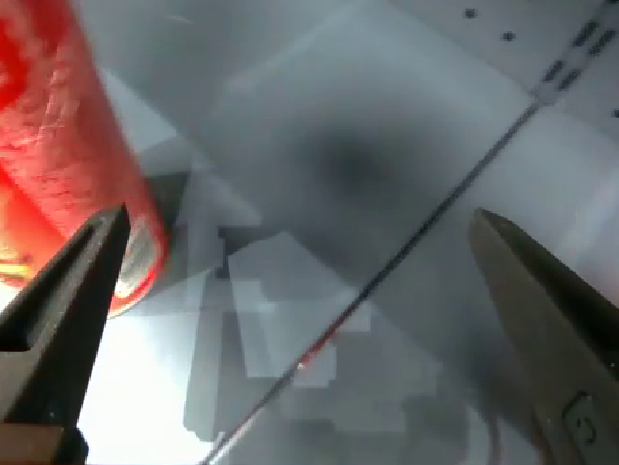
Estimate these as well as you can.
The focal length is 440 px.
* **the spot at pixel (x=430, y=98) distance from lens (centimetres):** 27
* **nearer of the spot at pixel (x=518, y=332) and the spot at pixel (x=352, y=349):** spot at pixel (x=518, y=332)
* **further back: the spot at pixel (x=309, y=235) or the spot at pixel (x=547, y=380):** spot at pixel (x=309, y=235)
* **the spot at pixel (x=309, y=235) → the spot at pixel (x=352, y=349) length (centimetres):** 6
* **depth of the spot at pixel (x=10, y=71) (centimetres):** 8
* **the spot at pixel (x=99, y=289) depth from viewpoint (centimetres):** 10
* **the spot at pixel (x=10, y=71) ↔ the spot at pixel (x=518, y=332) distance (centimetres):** 12
